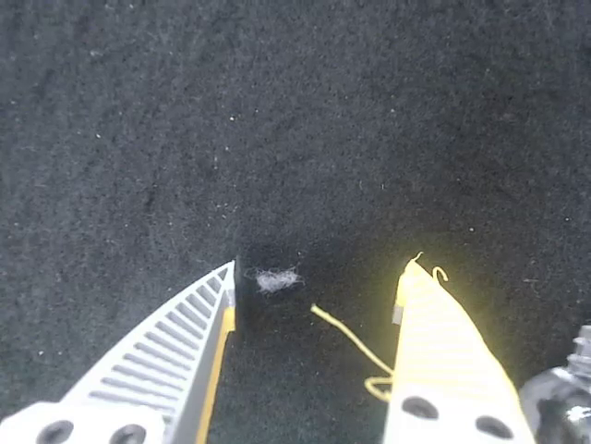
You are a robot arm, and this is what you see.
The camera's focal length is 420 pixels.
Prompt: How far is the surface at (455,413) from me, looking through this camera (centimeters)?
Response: about 7.5 centimeters

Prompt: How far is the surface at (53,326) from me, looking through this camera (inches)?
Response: about 5.2 inches

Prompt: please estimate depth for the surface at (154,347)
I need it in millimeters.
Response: about 90 millimeters

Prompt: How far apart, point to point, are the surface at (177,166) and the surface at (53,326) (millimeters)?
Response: about 63 millimeters

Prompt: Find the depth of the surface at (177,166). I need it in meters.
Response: about 0.131 meters

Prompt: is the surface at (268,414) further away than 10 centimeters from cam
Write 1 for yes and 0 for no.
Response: 1

